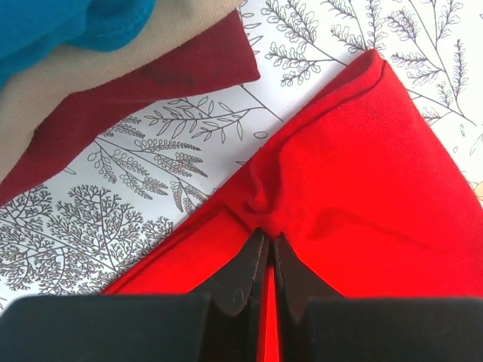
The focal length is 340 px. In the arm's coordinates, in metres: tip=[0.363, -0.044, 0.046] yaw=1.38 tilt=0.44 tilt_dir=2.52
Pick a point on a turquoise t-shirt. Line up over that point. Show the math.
Turquoise t-shirt: at (71, 10)
Where the gripper would land: (264, 223)
Gap right in the image ≈ -0.045 m
Gap up in the image ≈ 0.086 m
Image right, in the arm's axes = (cos(yaw), sin(yaw)) = (cos(1.38), sin(1.38)) = (0.190, 0.982)
Image up, in the arm's axes = (-sin(yaw), cos(yaw)) = (-0.982, 0.190)
Move = gap right × image right + gap up × image up = -0.045 × (0.190, 0.982) + 0.086 × (-0.982, 0.190) = (-0.093, -0.028) m
Target = tip + move = (0.363, -0.044) + (-0.093, -0.028) = (0.270, -0.072) m
Length of the move = √((-0.093)² + (-0.028)²) = 0.097 m
Lined up before moving (within 0.02 m)? 0.097 ≥ 0.02, so no
